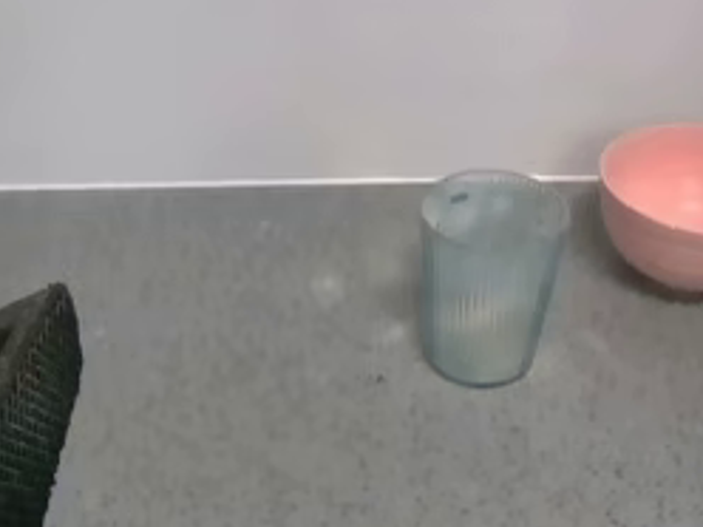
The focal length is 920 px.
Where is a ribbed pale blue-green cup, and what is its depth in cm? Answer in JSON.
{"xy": [491, 213], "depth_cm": 55.3}
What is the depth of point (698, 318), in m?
0.611
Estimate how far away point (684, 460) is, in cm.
51.7
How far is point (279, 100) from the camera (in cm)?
71.1
